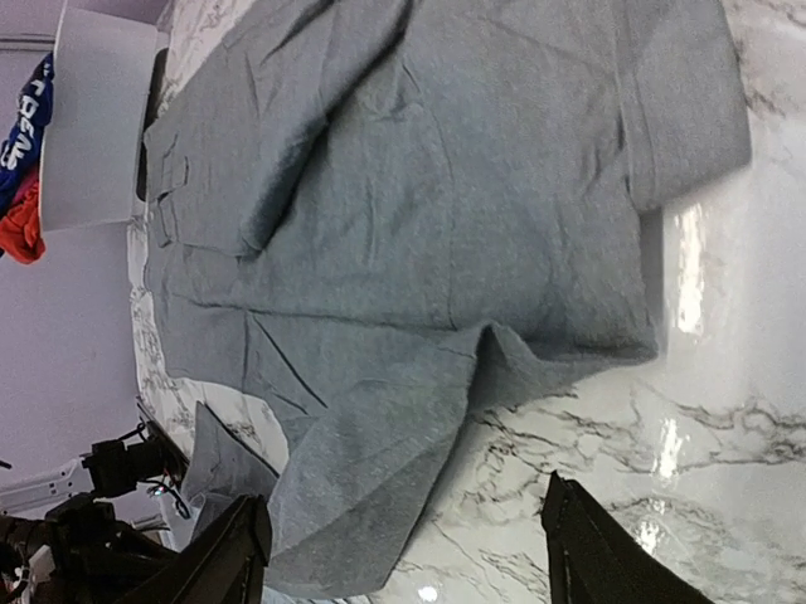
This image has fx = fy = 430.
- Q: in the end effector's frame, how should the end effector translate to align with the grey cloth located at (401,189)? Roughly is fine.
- Pointing the fingers straight at the grey cloth located at (401,189) calls for a shift of 0.00 m to the right and 0.05 m up.
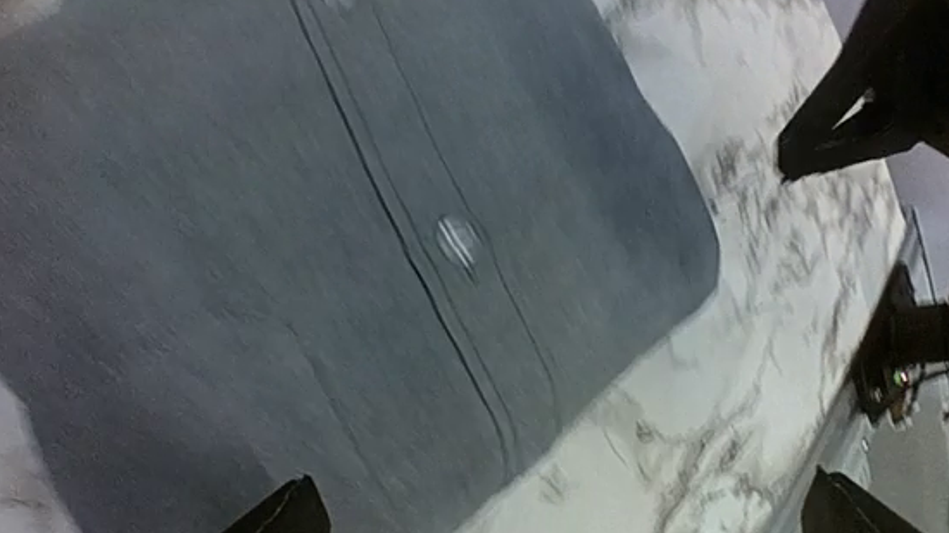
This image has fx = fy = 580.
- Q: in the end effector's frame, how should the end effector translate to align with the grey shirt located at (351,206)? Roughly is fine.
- Pointing the fingers straight at the grey shirt located at (351,206) calls for a shift of 0.06 m to the left and 0.02 m up.
